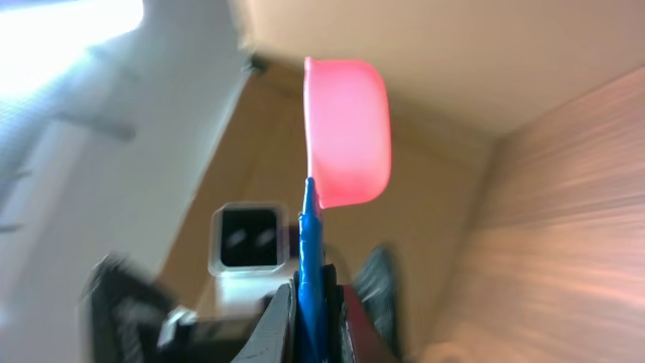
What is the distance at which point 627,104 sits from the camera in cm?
51.1

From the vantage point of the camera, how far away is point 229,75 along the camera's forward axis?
252.4 cm

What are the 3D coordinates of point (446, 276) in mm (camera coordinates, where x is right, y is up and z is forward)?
(342, -257, 872)

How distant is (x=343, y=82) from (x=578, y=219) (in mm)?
568

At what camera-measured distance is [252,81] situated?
95.0cm

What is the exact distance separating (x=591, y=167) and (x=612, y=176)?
0.163ft

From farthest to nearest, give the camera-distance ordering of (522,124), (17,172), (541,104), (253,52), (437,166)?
(17,172) → (253,52) → (437,166) → (522,124) → (541,104)

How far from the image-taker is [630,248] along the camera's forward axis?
41.4 cm

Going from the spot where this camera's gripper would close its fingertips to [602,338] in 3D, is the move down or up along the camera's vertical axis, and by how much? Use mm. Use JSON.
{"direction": "down", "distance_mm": 161}

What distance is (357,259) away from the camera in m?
0.885

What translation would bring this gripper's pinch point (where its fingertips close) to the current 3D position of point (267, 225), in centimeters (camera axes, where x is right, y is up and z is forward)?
(-3.3, 0.6, 11.7)

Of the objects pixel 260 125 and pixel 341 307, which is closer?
pixel 341 307

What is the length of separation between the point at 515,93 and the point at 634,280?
0.431 metres

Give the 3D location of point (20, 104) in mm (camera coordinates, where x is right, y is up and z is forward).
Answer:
(-1679, 431, 1820)

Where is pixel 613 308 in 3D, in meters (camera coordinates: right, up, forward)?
(0.368, -0.159, 0.405)

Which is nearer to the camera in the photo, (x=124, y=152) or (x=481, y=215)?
(x=481, y=215)

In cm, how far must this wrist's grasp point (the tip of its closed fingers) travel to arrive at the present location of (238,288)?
11.8

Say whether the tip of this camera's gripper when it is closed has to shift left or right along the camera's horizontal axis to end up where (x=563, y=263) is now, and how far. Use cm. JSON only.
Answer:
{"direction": "right", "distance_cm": 38.3}

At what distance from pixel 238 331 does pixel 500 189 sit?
2.557ft

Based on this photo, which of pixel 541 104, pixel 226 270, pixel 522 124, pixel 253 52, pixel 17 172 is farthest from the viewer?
pixel 17 172

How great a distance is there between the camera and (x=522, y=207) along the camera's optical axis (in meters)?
0.668

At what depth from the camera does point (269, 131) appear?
0.937 meters

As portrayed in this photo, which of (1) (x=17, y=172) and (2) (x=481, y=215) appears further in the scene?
(1) (x=17, y=172)

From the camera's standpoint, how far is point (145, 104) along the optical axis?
8.139ft

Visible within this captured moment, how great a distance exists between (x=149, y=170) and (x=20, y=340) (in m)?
1.503

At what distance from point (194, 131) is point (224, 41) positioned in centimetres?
74.3

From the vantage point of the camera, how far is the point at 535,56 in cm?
57.9
